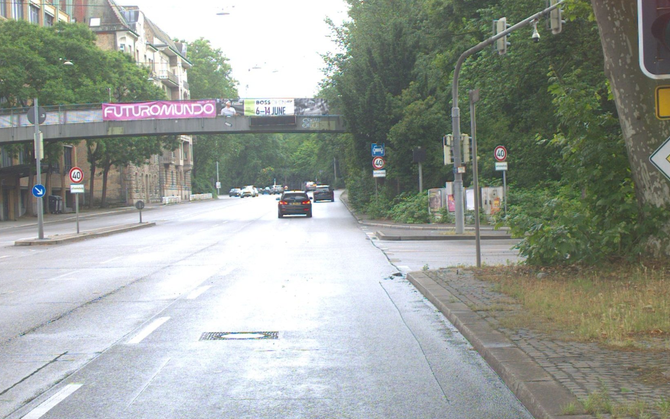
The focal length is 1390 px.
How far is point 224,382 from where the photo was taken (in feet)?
36.4

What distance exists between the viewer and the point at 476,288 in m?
19.5

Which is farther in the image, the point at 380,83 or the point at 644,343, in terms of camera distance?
the point at 380,83

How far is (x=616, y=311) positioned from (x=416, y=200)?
45700mm

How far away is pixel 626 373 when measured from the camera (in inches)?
421

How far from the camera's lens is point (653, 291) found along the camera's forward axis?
59.6ft

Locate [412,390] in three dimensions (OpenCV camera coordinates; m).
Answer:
(0.59, 1.37, 10.66)

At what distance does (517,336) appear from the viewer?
1306 cm

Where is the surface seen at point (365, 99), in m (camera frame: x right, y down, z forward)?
(1.41, -5.01, 64.34)

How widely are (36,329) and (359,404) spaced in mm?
6981

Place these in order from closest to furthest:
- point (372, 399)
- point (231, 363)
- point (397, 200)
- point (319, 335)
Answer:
point (372, 399) → point (231, 363) → point (319, 335) → point (397, 200)

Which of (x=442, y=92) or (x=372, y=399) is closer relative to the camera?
(x=372, y=399)

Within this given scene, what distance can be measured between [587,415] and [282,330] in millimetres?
7108

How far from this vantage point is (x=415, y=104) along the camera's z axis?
62.0 m

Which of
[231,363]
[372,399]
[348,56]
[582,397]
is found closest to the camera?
[582,397]

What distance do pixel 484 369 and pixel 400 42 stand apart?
54.1 meters

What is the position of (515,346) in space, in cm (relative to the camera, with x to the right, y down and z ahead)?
(161, 121, 1248)

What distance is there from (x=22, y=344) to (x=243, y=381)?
392 centimetres

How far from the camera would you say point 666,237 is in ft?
72.4

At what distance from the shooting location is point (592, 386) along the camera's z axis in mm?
9934

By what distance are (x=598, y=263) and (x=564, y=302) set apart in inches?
221

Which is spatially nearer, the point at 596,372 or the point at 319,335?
the point at 596,372

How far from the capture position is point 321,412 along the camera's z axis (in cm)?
968
